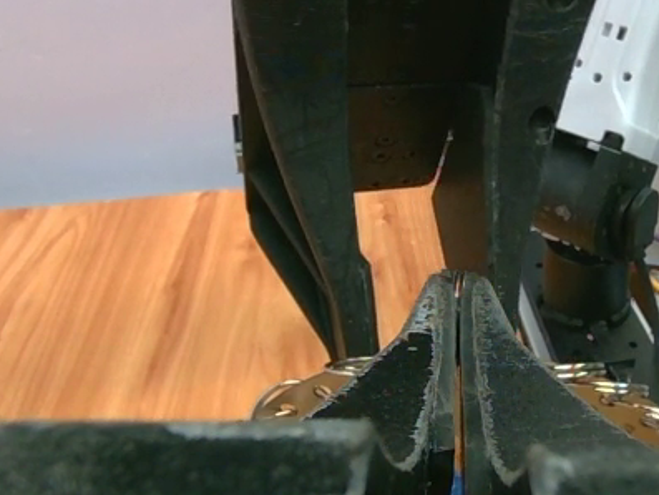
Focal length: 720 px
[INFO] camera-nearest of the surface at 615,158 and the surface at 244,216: surface at 615,158
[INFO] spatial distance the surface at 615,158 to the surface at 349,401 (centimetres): 36.6
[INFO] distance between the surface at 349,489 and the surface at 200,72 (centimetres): 73.9
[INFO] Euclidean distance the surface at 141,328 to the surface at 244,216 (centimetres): 15.2
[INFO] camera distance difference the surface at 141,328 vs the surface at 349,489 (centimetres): 53.5
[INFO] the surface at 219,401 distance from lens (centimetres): 49.7
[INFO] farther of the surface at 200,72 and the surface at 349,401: surface at 200,72
